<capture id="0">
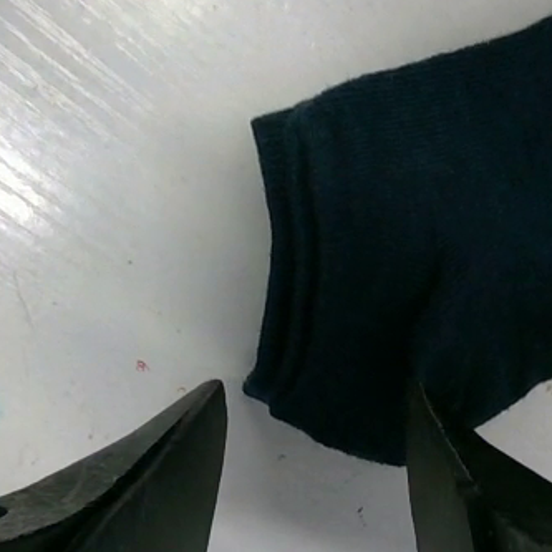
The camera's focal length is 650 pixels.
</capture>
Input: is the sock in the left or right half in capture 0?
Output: right
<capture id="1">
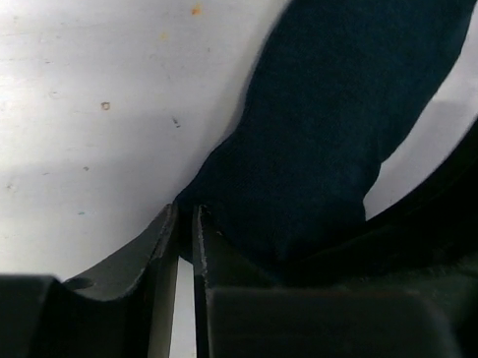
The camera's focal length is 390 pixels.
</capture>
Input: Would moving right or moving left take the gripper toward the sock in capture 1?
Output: right
